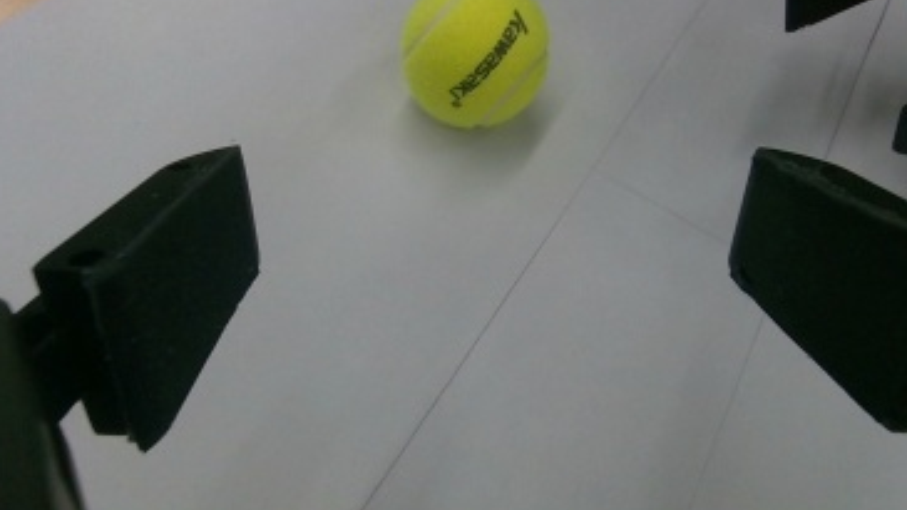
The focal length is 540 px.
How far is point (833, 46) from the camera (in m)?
0.313
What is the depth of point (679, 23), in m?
0.316
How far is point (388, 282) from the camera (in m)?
0.218
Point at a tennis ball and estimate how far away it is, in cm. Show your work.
Pixel: (475, 26)
Edges: (404, 57), (548, 44)
Size in the image = √((548 − 404)² + (57 − 44)²) = 145 px
Physical size ≈ 6.1 cm
Depth = focal length × physical size ÷ size in the image = 540 × 6.1 ÷ 145 = 22.7 cm
